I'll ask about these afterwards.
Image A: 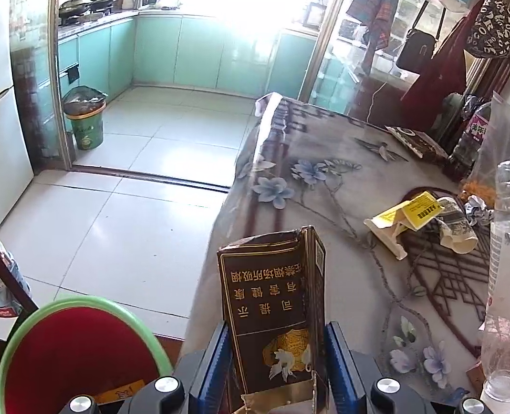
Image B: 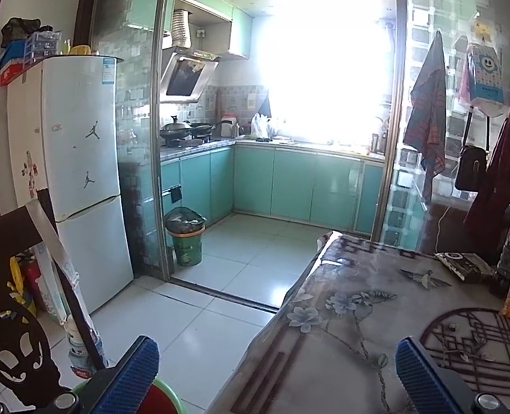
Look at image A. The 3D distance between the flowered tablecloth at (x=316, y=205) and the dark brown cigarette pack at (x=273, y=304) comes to 308 millimetres.
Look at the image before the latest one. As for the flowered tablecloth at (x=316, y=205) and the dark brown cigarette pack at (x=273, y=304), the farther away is the flowered tablecloth.
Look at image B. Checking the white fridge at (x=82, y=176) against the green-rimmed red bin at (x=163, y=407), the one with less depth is the green-rimmed red bin.
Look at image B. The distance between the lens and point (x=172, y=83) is 2452 millimetres.
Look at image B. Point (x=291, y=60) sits 2993 millimetres from the camera.
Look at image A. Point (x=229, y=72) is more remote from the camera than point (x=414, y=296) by 2121 millimetres.
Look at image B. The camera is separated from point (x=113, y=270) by 1669 millimetres.
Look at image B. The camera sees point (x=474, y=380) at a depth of 293 millimetres.
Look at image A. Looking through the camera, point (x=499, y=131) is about 470 millimetres away.
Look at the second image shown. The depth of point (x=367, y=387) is 313 millimetres.
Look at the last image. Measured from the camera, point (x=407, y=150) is 1096 millimetres away.
